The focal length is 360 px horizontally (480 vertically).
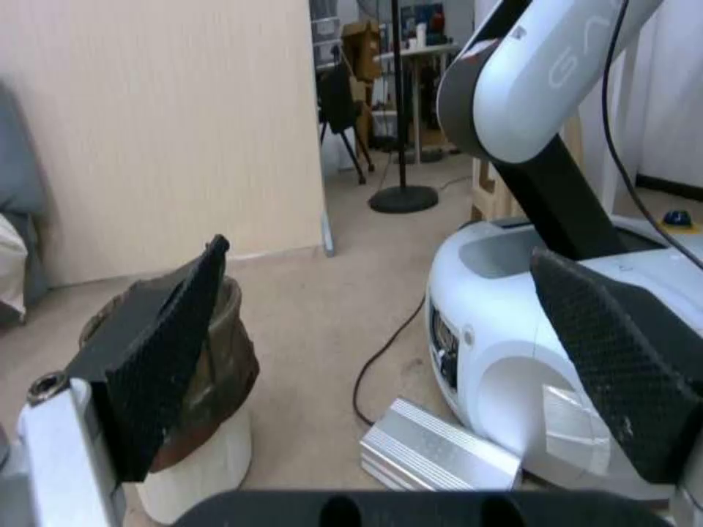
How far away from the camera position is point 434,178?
2488 millimetres

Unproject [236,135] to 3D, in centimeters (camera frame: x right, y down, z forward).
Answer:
(-47.8, -39.1, 145.3)

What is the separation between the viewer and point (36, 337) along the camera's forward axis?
116.0 centimetres

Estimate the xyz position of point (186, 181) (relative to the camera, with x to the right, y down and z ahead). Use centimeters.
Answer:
(-68.8, -25.5, 146.5)

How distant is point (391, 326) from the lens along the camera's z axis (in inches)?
40.01

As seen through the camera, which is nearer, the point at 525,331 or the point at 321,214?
the point at 525,331

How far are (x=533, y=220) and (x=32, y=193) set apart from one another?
1.679 meters

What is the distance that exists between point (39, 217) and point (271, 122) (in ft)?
3.182

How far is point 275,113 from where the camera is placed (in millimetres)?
1455

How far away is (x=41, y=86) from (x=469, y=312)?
164.4cm

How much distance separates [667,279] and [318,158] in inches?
48.00

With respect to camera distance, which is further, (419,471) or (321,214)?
(321,214)

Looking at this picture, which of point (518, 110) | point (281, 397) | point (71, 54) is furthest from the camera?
point (71, 54)

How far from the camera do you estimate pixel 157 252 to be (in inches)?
59.45

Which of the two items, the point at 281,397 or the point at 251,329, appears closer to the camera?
the point at 281,397

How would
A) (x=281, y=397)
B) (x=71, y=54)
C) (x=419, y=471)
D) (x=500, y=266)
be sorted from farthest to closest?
(x=71, y=54) > (x=281, y=397) > (x=500, y=266) > (x=419, y=471)

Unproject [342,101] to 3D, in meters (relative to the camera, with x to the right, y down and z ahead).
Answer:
(-0.070, -0.789, 2.313)

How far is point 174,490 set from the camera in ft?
1.801

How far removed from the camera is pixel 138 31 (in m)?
1.328

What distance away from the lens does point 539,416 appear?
20.16 inches

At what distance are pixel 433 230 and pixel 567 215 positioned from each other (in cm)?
102.8

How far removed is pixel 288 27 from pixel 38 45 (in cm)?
91.2

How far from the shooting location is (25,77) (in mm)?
1313
